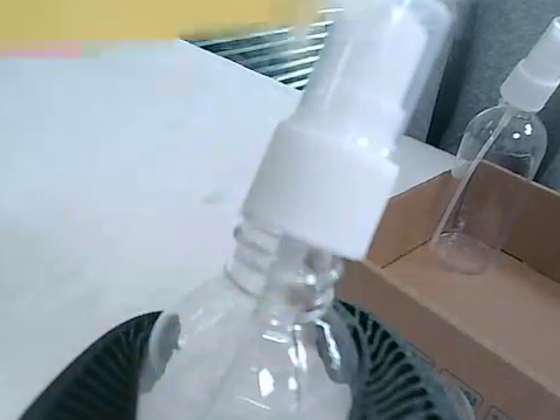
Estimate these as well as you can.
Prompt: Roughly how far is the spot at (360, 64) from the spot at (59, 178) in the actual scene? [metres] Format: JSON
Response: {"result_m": 0.350}

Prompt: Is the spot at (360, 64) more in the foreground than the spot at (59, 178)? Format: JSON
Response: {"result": true}

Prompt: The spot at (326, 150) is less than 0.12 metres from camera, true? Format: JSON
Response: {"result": true}

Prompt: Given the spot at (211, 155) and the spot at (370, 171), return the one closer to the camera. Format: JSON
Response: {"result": "spot at (370, 171)"}

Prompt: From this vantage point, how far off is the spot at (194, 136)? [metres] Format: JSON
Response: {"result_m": 0.471}

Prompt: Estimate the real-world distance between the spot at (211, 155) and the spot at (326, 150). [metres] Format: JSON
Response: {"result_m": 0.363}

